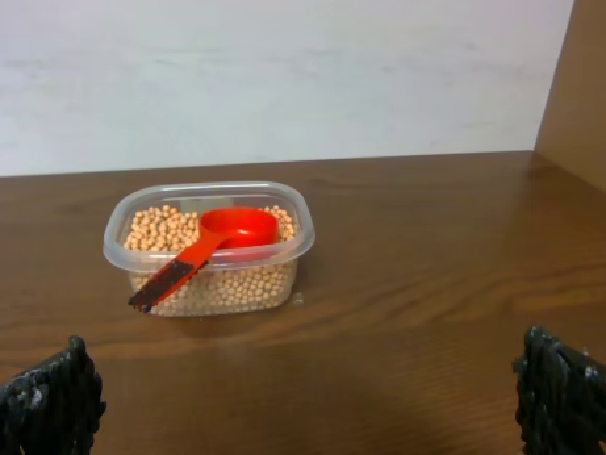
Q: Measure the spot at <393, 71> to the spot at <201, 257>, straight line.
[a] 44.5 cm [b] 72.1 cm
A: a
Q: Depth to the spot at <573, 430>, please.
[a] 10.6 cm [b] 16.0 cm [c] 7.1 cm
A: c
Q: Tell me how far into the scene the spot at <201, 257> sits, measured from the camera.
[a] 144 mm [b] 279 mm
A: b
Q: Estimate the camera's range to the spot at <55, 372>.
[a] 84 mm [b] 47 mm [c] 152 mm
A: a
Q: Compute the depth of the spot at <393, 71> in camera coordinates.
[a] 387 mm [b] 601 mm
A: b
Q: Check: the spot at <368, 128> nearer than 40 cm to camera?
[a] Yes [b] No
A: b
